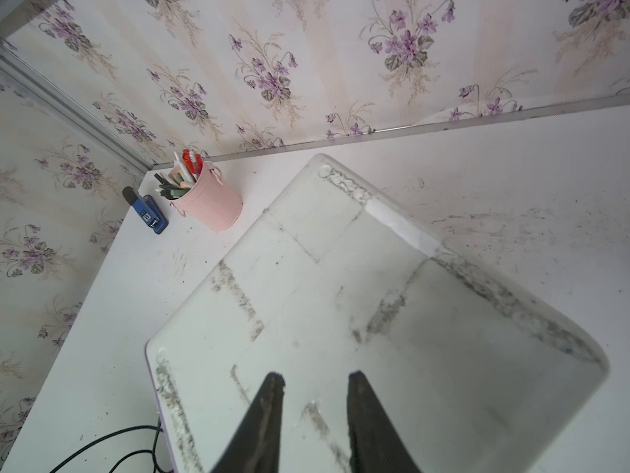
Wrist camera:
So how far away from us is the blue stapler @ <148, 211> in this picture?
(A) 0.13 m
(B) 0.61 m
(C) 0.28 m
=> (B)
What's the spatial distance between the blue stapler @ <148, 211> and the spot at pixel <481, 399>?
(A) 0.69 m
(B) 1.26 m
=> (A)
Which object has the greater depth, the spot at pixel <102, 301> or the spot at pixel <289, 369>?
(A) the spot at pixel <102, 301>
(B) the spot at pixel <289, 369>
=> (A)
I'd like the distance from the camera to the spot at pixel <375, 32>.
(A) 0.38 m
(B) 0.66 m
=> (A)
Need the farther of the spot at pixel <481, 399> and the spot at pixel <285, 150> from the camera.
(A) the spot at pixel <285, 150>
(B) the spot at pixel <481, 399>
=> (A)
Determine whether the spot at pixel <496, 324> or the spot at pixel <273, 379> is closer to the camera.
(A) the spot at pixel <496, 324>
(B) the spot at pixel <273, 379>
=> (B)
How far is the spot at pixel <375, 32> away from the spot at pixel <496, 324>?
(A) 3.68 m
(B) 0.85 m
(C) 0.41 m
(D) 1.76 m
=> (C)
